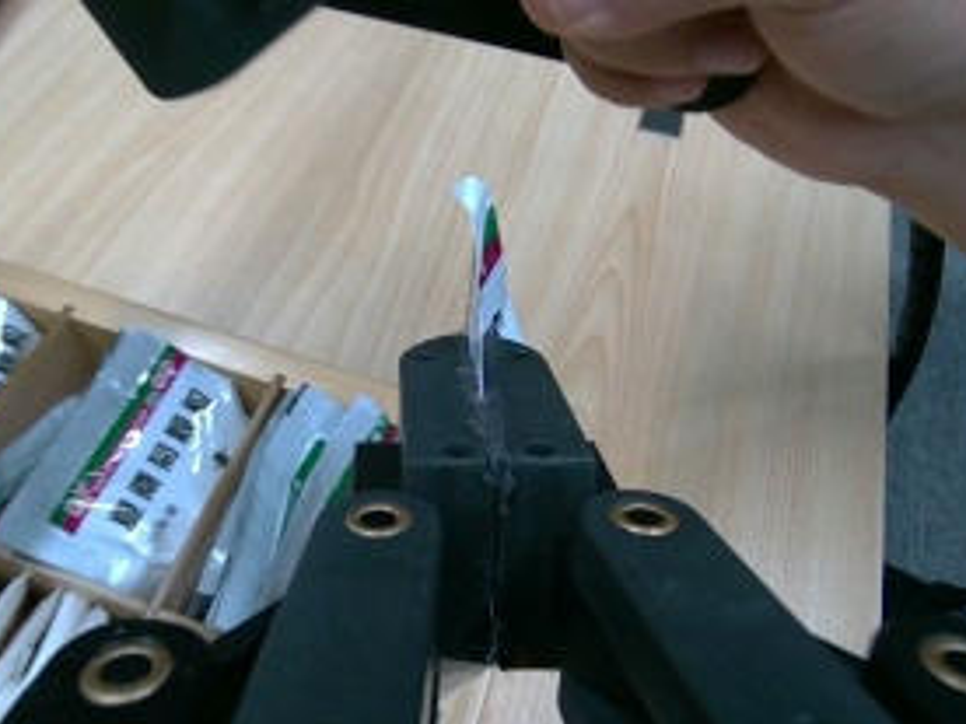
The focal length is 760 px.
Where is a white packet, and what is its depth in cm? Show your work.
Pixel: (99, 515)
Opposite edges: (69, 567), (193, 360)
Span in pixels = sqrt((193 - 69)^2 + (567 - 360)^2) = 241 px
Actual span ≈ 6.5 cm
Depth = focal length * actual span / span in pixels = 760 * 6.5 / 241 = 20.5 cm
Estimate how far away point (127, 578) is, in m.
0.189
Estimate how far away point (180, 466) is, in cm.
20.7
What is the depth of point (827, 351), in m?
0.317
